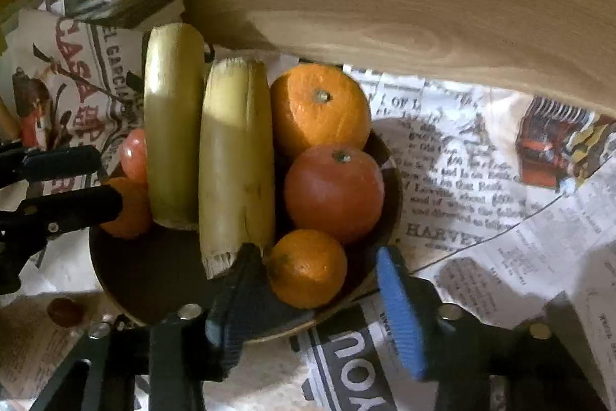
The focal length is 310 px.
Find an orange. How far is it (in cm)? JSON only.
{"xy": [305, 265], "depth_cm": 11.8}
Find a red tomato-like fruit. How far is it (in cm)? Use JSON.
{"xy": [333, 185], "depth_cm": 13.5}
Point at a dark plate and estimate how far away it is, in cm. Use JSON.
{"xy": [154, 274], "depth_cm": 14.5}
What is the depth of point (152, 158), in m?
0.151
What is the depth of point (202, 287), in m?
0.143
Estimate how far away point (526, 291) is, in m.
0.134
